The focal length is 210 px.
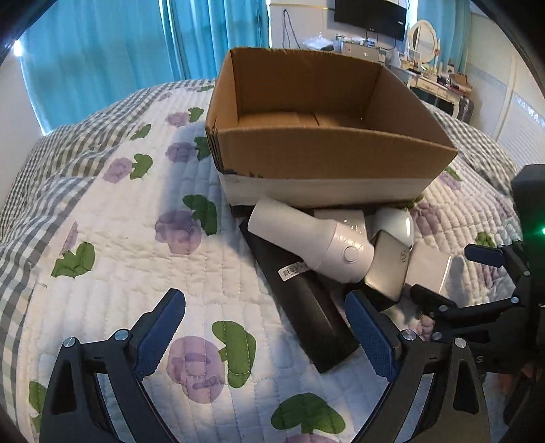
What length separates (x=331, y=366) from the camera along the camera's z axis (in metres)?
0.122

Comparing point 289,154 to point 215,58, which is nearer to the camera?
point 289,154

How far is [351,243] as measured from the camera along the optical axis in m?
0.143

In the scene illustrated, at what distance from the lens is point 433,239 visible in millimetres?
181

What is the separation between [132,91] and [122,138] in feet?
4.088

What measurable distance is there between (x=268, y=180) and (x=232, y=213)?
6.3 cm

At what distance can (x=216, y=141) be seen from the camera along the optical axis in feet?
0.384

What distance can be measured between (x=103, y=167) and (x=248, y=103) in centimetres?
21.1

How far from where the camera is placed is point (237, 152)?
0.124m

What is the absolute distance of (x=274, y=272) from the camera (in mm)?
164

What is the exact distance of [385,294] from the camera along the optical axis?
13.9 centimetres

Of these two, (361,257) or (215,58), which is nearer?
(361,257)

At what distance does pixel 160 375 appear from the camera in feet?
0.335

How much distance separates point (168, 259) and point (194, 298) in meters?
0.039

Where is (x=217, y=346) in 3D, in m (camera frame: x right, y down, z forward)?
(-0.033, 0.078, 0.128)

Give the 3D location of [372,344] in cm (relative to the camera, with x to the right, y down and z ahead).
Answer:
(4.8, 4.9, 7.5)

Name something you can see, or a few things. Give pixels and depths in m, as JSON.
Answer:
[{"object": "cardboard box", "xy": [327, 160], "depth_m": 0.133}, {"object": "quilt", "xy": [112, 239], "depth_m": 0.138}, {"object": "white cylindrical gadget", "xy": [313, 242], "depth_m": 0.148}, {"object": "long black box", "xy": [300, 293], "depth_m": 0.153}]

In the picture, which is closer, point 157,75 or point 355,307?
point 355,307
